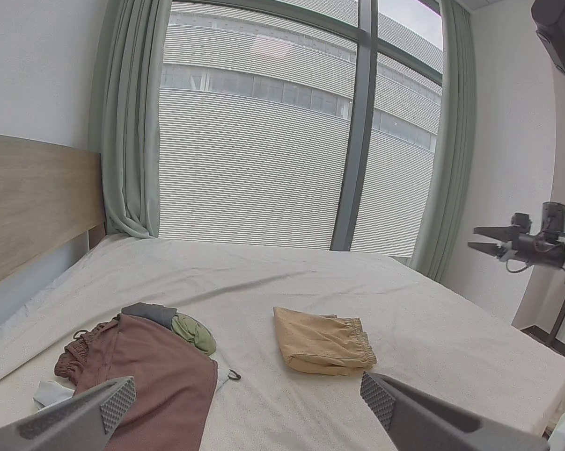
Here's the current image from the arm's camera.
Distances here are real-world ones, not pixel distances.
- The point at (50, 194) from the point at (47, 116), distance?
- 304 millimetres.
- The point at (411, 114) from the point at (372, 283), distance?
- 1526 millimetres.
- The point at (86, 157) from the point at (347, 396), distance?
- 1356 millimetres.
